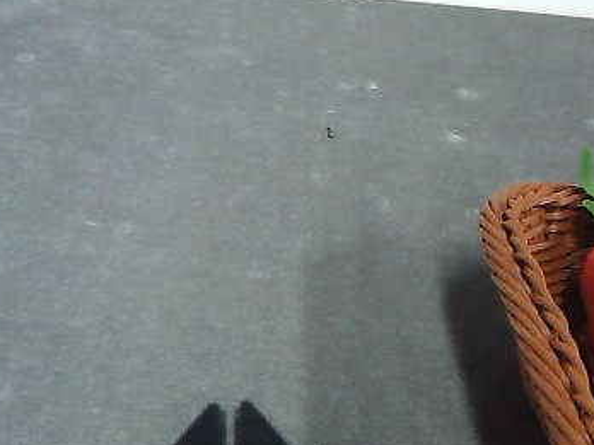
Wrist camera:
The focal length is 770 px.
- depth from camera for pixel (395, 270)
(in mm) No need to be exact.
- About 372 millimetres
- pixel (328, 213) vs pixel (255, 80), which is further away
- Pixel (255, 80)
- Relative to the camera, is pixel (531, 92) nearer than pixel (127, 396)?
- No
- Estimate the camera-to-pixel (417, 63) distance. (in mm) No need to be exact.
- About 607 millimetres
